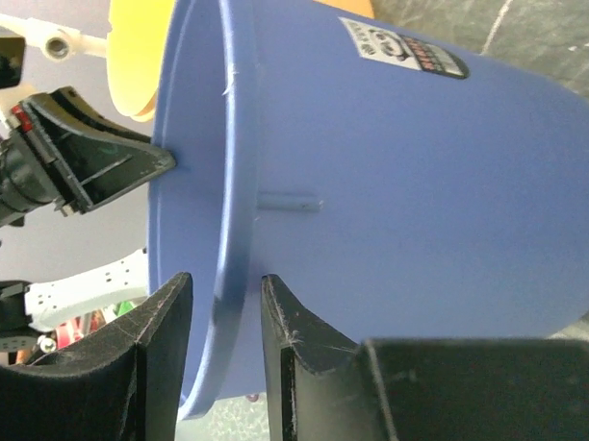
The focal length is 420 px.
jaw tip to the sticker at (x=387, y=47) distance:
12.8 cm
jaw tip to the blue bucket at (x=398, y=175) distance:
8.2 cm
